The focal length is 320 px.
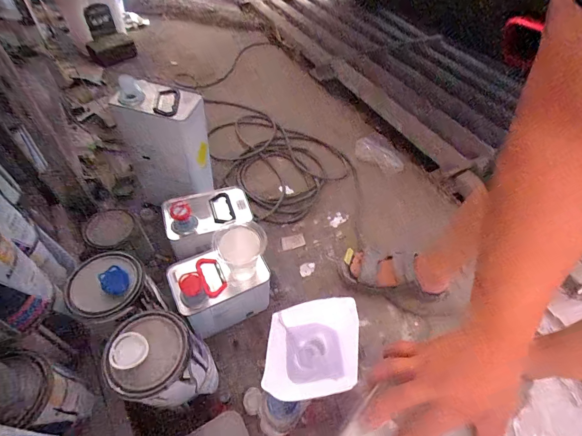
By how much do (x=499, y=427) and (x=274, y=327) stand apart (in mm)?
246

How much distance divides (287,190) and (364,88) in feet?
1.922

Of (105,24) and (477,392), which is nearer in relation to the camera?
(477,392)

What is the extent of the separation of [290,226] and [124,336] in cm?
52.5

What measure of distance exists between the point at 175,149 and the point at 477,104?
1.021 metres

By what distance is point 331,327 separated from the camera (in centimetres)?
42.4

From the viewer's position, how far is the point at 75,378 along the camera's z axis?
0.449 m

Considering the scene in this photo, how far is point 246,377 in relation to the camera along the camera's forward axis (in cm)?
62.7

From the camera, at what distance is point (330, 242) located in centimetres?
85.3

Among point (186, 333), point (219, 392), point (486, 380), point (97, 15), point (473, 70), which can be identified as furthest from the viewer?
point (97, 15)

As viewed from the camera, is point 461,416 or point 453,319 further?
point 453,319

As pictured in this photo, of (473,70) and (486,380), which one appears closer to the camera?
(486,380)

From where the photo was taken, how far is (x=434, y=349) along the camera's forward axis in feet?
1.121

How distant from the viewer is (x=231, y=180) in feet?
3.356

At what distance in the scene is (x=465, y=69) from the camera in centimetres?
101.0

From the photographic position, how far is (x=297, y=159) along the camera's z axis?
40.78 inches

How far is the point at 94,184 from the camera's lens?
2.778ft

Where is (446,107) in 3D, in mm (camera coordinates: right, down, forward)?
(520, -370, 1080)

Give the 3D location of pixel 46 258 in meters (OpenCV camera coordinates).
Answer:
(-0.390, 0.064, 0.517)

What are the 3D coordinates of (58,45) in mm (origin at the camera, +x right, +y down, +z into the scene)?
(-932, -692, 1296)

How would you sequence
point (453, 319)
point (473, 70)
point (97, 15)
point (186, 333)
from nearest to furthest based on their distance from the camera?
point (186, 333) → point (453, 319) → point (473, 70) → point (97, 15)

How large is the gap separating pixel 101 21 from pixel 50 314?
1.303 metres

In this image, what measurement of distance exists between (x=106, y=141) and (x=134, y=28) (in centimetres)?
87.1
